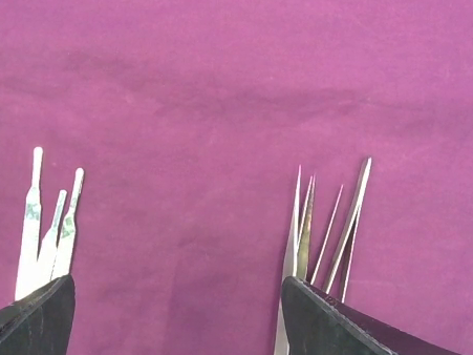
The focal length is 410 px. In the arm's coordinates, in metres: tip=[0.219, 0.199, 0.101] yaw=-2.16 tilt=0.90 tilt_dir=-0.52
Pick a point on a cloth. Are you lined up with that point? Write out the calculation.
Cloth: at (190, 94)
Going straight down, the gripper lands at: (194, 272)
Offset right in the picture ~ -0.002 m
Offset up in the picture ~ 0.100 m
Picture right, in the arm's axes = (cos(yaw), sin(yaw)) = (cos(-2.16), sin(-2.16)) = (-0.556, -0.831)
Picture up, in the arm's axes = (-sin(yaw), cos(yaw)) = (0.831, -0.556)
Move = offset right * picture right + offset up * picture up = -0.002 * (-0.556, -0.831) + 0.100 * (0.831, -0.556) = (0.084, -0.054) m
Goal = tip + move = (0.219, 0.199) + (0.084, -0.054) = (0.303, 0.145) m
Distance to move = sqrt(0.084**2 + (-0.054)**2) = 0.100 m
Lined up (within 0.02 m)? 0.100 >= 0.02, so no
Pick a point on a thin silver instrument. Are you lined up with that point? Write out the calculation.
Thin silver instrument: at (27, 277)
Going straight down, the gripper lands at: (194, 272)
Offset right in the picture ~ -0.099 m
Offset up in the picture ~ -0.003 m
Picture right, in the arm's axes = (cos(yaw), sin(yaw)) = (cos(-2.16), sin(-2.16)) = (-0.556, -0.831)
Picture up, in the arm's axes = (-sin(yaw), cos(yaw)) = (0.831, -0.556)
Move = offset right * picture right + offset up * picture up = -0.099 * (-0.556, -0.831) + (-0.003) * (0.831, -0.556) = (0.053, 0.084) m
Goal = tip + move = (0.219, 0.199) + (0.053, 0.084) = (0.272, 0.283) m
Distance to move = sqrt(0.053**2 + 0.084**2) = 0.099 m
Lined up (within 0.02 m)? 0.099 >= 0.02, so no
